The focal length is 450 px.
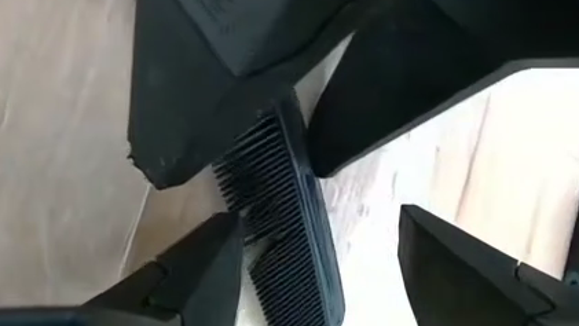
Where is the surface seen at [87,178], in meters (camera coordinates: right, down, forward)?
(-0.042, 0.003, 0.092)

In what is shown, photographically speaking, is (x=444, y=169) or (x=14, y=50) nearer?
(x=14, y=50)

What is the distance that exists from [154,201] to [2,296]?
3.4cm

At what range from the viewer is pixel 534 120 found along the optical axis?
0.682 ft

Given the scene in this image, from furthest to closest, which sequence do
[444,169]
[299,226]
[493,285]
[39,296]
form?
[444,169] → [299,226] → [39,296] → [493,285]

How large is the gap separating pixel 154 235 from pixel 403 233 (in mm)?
58

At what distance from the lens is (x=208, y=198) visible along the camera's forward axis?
0.109 metres

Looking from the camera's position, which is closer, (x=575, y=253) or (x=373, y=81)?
(x=373, y=81)

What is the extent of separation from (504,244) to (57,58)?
19.3 cm

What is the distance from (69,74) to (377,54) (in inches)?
2.73

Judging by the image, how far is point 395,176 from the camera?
0.152 metres

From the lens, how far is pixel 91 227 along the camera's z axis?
94 mm

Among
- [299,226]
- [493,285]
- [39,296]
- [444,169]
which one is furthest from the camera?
[444,169]

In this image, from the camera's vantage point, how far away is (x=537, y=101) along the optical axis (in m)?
0.207

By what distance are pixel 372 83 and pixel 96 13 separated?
64 millimetres

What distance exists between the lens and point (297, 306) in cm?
12.4

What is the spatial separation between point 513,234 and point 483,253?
0.147m

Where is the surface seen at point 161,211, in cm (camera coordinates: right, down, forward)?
(-2.9, 1.1, 10.3)

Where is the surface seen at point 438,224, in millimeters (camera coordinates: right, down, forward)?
(31, 13, 94)

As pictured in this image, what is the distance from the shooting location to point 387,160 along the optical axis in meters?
0.148

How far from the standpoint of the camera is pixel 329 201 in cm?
13.5

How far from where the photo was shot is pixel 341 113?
0.373 feet

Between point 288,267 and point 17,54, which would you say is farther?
point 288,267
